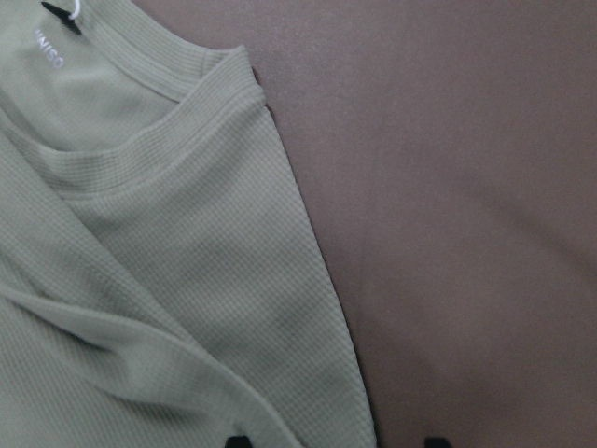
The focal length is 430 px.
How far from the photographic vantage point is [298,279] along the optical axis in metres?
0.159

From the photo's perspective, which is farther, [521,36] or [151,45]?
[151,45]

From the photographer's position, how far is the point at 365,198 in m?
0.161

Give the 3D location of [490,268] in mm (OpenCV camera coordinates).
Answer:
(65, 16, 148)

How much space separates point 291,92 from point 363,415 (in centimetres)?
12.3

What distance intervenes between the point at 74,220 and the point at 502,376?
176 millimetres

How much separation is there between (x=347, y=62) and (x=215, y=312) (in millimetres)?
111

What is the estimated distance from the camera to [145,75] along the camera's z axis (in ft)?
0.624

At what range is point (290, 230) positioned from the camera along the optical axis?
0.163 meters

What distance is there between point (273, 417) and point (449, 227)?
90 mm

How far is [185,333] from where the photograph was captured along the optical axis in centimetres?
16.5

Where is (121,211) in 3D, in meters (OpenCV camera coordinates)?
(-0.075, -0.005, 0.181)

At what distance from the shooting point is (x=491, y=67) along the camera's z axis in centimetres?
15.9

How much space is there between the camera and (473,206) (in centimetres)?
15.2

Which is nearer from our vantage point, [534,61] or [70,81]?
[534,61]

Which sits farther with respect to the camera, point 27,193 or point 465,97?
point 27,193

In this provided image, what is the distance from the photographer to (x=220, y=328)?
0.162 metres

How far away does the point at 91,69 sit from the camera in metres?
0.197

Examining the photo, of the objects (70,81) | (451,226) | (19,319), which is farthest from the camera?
(70,81)

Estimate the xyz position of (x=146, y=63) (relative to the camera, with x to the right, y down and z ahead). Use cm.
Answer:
(-6.8, -7.1, 19.1)

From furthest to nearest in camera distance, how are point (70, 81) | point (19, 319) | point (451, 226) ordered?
point (70, 81)
point (19, 319)
point (451, 226)

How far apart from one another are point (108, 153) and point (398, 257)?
0.130 meters

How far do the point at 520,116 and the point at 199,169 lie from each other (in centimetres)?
12.2
